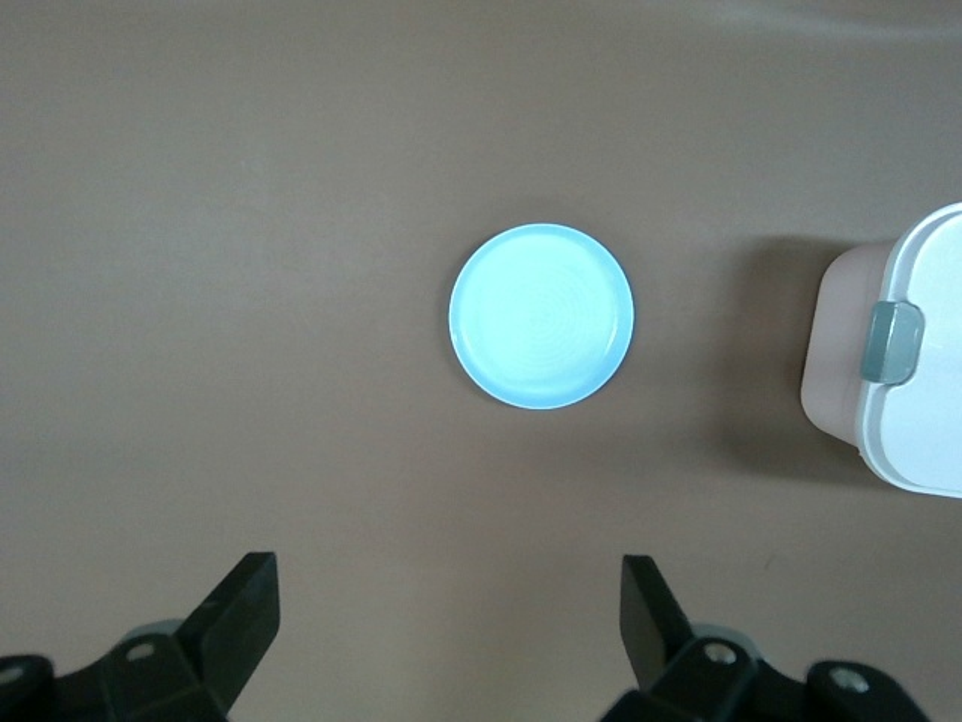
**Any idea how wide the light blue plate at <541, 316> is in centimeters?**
18.8

